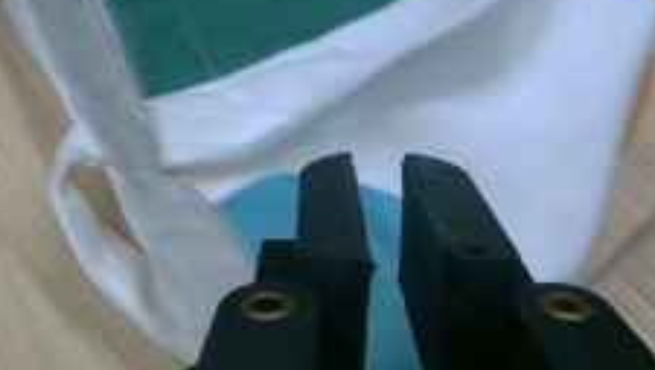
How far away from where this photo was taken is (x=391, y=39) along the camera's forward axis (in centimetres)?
20.9

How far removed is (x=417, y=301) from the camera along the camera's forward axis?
90 millimetres

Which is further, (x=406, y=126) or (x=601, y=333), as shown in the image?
(x=406, y=126)

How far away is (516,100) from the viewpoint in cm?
17.3

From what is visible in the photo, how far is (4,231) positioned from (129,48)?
82mm

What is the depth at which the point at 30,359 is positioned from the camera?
19.9cm

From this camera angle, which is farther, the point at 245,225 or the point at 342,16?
the point at 342,16

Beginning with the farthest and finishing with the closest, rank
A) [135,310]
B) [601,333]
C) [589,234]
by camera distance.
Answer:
1. [135,310]
2. [589,234]
3. [601,333]

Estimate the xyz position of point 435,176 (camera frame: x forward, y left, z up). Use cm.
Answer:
(9.9, -1.7, 0.1)

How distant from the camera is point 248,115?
0.617ft

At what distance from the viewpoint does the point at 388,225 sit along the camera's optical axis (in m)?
0.173

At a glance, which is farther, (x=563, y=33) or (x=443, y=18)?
(x=443, y=18)

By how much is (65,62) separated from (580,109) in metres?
0.179

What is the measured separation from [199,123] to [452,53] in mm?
76

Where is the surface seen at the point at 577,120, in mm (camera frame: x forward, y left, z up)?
(169, -67, 17)

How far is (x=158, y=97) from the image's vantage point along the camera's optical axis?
19.2 centimetres

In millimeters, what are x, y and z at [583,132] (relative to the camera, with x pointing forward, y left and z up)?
(168, -68, 14)

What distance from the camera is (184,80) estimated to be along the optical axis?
195 mm

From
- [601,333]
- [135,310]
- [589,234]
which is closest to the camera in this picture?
[601,333]

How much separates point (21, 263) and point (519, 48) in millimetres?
175

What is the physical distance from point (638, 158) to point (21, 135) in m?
0.256

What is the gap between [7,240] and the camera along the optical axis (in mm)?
219

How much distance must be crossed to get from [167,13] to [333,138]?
7.2cm
